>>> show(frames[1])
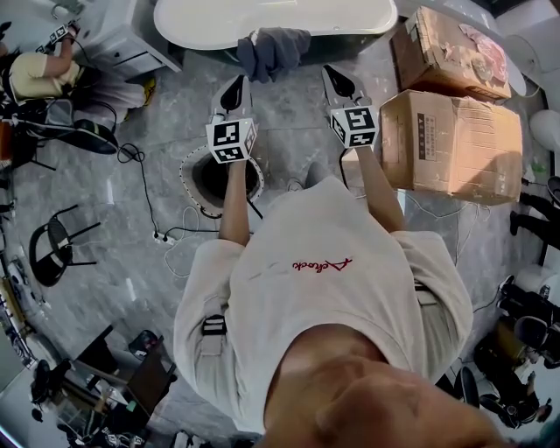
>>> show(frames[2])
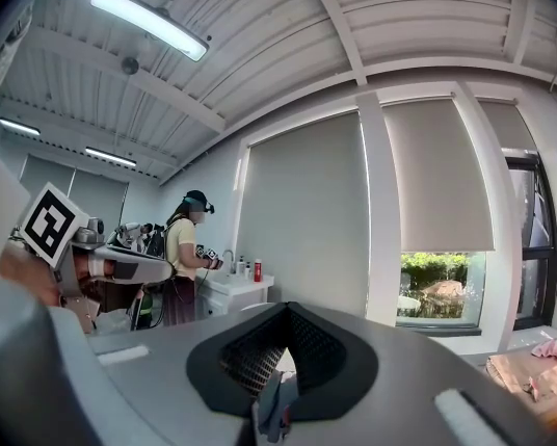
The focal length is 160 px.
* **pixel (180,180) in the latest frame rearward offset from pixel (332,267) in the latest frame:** 2.21 m
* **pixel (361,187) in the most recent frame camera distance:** 1.23 m
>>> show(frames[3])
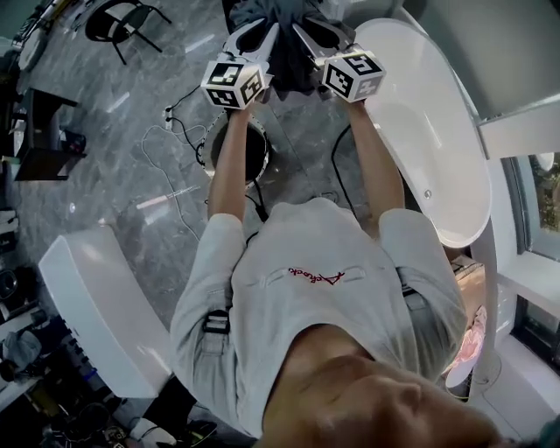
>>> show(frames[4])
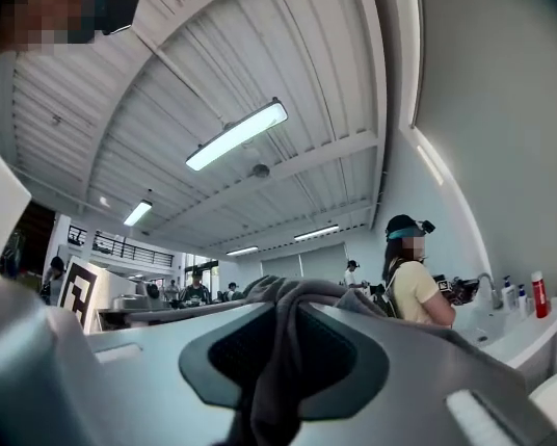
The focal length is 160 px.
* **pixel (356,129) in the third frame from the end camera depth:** 1.33 m
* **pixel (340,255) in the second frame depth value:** 1.23 m
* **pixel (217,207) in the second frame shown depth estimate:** 2.20 m
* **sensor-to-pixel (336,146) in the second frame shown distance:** 1.43 m
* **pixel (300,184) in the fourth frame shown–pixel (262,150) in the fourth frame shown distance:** 0.98 m
